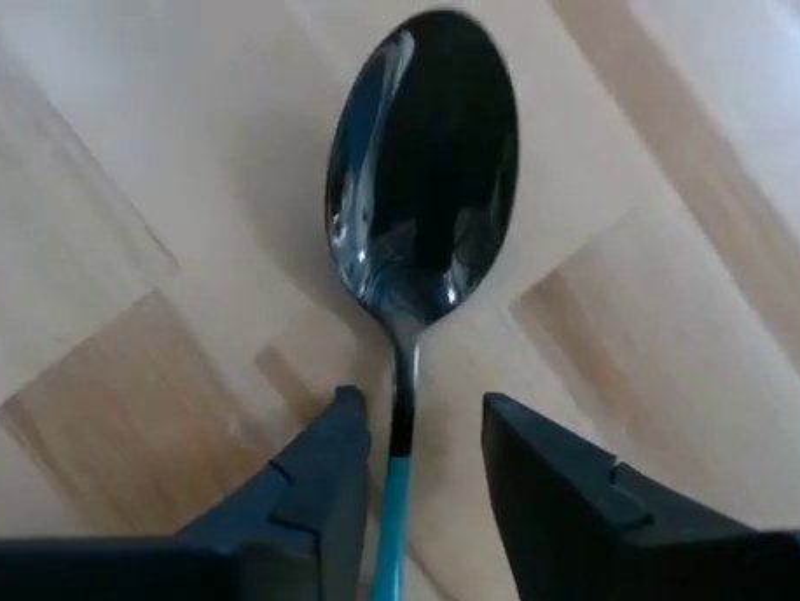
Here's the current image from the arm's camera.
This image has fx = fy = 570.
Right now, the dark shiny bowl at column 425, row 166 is 4.6 centimeters from the gripper tips.
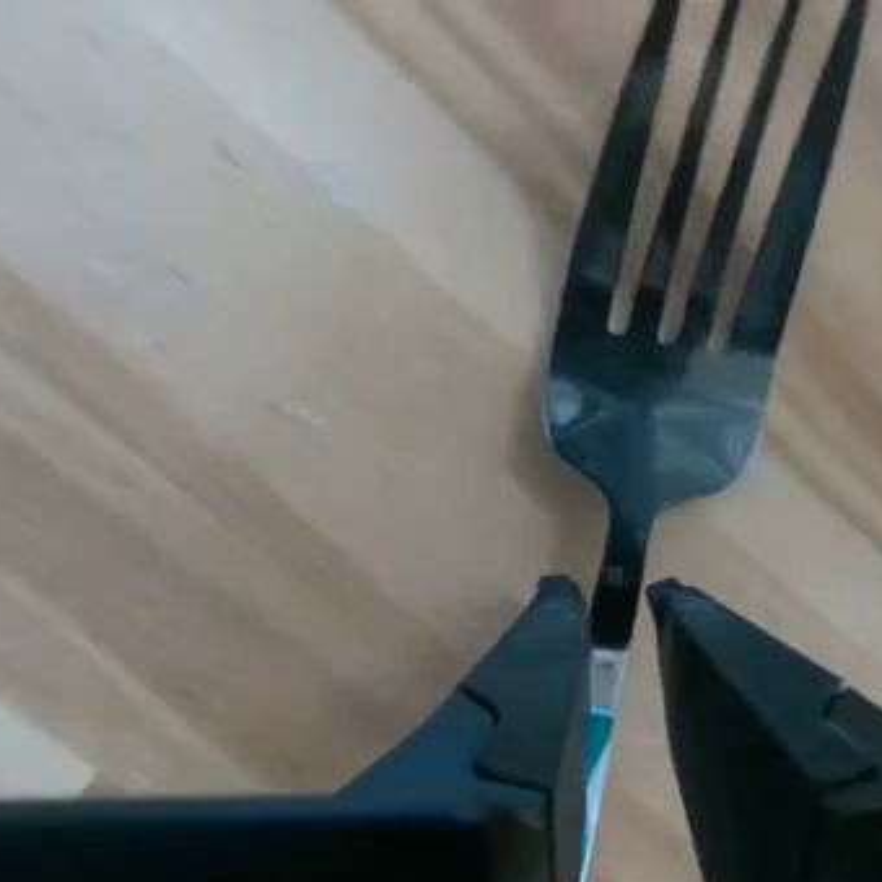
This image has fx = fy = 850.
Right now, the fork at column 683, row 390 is 2.9 centimeters from the gripper tips.
